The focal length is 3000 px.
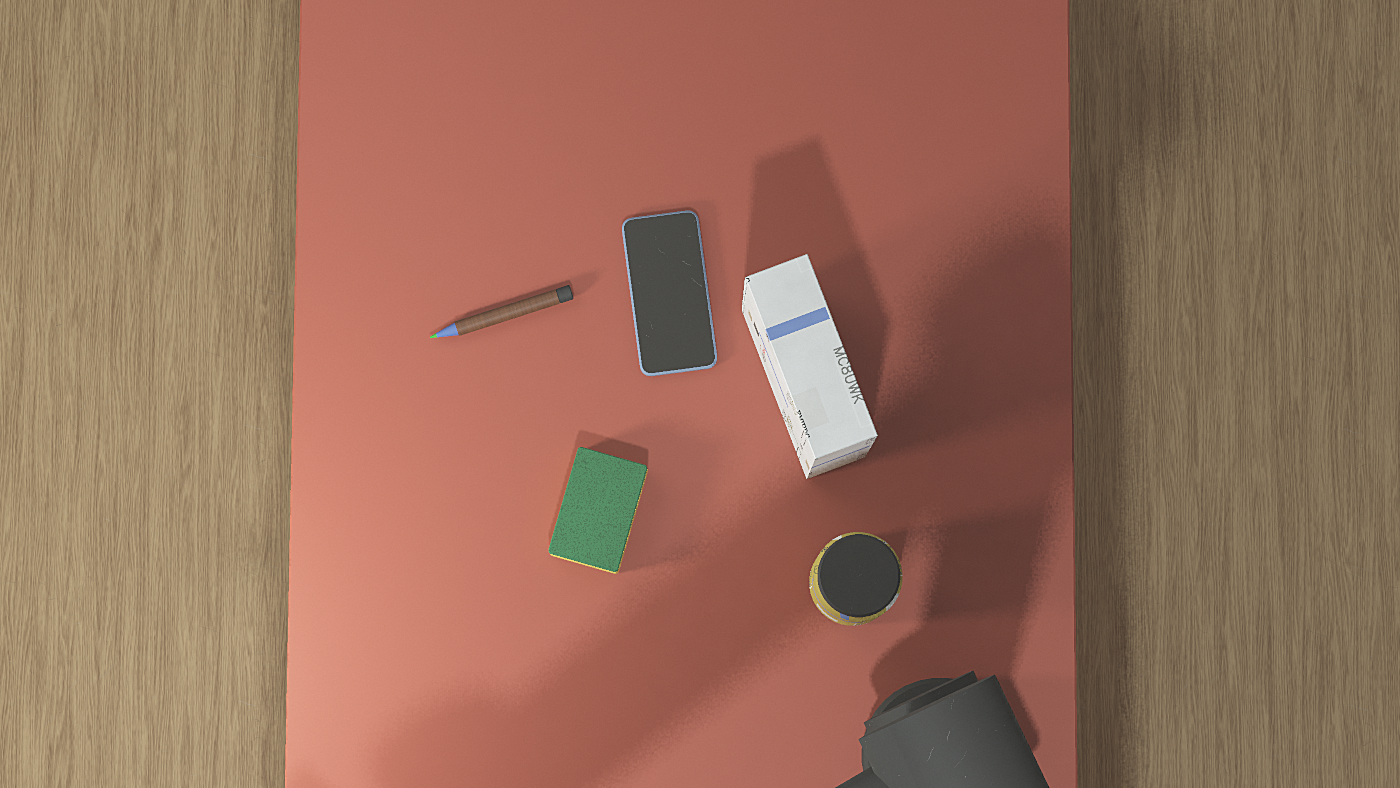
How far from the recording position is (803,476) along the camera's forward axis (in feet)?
8.926

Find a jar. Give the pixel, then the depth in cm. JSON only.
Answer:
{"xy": [855, 578], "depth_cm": 258.6}

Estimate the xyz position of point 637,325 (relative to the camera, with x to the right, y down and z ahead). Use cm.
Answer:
(-5.7, -6.2, 272.8)

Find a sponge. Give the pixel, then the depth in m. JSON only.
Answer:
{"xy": [598, 510], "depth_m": 2.684}

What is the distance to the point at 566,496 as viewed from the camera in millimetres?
2685

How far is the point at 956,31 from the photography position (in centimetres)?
276.8

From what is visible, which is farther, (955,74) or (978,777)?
(955,74)

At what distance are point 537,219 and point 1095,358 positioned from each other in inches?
38.18

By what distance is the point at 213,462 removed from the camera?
3.478m

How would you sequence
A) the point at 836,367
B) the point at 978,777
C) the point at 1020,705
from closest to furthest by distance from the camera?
the point at 978,777 → the point at 836,367 → the point at 1020,705

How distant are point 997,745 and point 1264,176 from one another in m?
1.616

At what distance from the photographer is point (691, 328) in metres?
2.728

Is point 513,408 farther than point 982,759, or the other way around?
point 513,408

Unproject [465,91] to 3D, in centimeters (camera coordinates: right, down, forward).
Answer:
(-21.6, -27.8, 276.1)

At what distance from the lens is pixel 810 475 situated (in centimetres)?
269.2

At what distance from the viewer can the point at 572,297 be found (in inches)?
107.41

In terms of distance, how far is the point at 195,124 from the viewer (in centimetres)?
352.4

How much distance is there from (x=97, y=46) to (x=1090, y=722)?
55.23 inches

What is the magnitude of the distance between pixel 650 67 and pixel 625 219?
0.472 feet
